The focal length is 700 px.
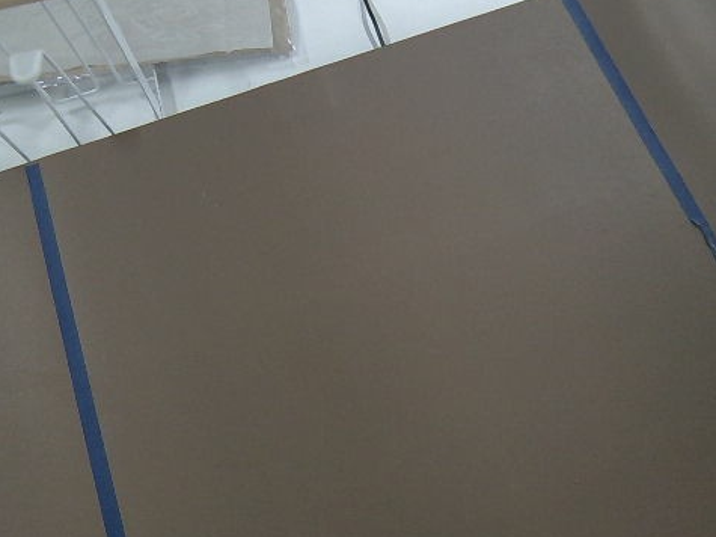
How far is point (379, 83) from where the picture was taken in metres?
0.499

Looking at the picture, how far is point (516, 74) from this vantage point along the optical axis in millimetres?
498

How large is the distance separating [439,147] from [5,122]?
38.0cm

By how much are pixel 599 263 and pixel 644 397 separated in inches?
3.45

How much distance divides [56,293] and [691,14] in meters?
0.483

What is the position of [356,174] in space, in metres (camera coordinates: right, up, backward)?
(-0.001, 0.064, -0.476)

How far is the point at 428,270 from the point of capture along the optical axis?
17.74 inches

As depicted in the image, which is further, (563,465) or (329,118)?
(329,118)

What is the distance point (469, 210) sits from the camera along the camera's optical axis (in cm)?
46.4

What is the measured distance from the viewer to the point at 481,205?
1.524 feet

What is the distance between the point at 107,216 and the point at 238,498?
20.6cm

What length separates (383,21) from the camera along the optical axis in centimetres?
64.1

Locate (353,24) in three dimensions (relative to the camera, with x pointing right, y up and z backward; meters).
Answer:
(-0.004, 0.220, -0.640)

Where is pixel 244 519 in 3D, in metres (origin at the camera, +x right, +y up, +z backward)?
(-0.065, -0.145, -0.402)

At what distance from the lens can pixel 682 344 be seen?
0.429m

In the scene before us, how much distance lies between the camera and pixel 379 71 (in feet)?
1.648

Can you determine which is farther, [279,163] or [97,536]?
[279,163]

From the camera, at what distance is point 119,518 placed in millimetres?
405

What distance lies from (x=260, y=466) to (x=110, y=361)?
116 millimetres

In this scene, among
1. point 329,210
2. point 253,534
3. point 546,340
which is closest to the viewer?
point 253,534

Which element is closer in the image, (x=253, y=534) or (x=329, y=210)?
(x=253, y=534)

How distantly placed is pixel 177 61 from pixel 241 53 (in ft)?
0.186

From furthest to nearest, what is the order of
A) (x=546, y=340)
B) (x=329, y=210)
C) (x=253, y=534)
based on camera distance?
(x=329, y=210) → (x=546, y=340) → (x=253, y=534)
